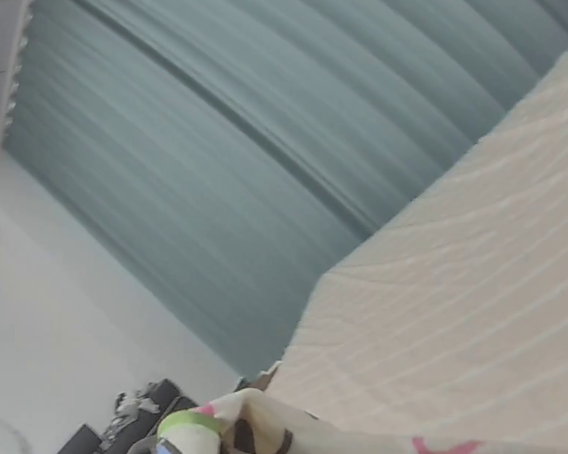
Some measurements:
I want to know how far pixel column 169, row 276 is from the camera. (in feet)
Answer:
I'd estimate 8.6 feet.
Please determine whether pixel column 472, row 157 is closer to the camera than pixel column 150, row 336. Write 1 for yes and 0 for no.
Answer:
1
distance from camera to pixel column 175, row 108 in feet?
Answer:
Roughly 6.6 feet from the viewpoint.
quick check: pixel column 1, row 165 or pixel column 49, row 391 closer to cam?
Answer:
That would be pixel column 49, row 391.
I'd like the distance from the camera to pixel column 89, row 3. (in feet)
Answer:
It's about 6.1 feet away.
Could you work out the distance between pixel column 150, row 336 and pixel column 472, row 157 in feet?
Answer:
approx 7.4 feet
